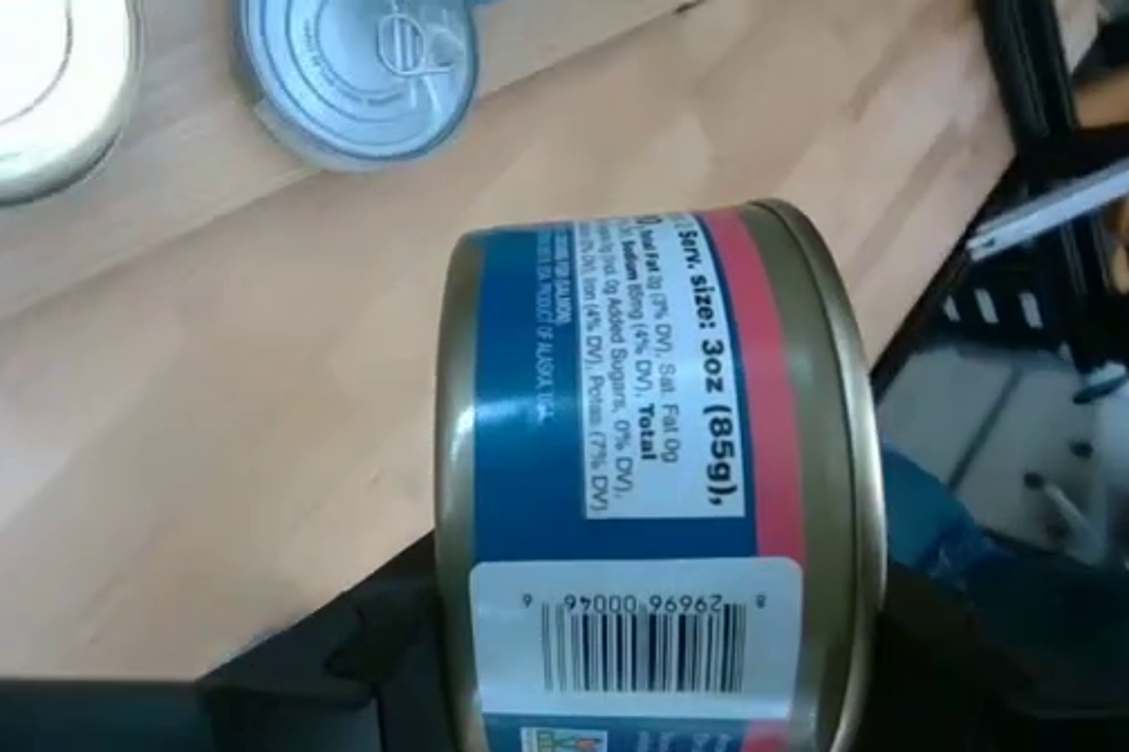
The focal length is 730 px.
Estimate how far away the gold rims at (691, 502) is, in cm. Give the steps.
Real size ~ 4.5 cm
Opposite edges: (433, 502), (883, 502)
Size in pixels = 883 - 433 = 450 px
Distance = focal length * real size / size in pixels = 730 * 4.5 / 450 = 7.3 cm
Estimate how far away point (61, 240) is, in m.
0.238
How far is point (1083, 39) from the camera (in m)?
0.674
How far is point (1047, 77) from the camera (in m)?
0.625
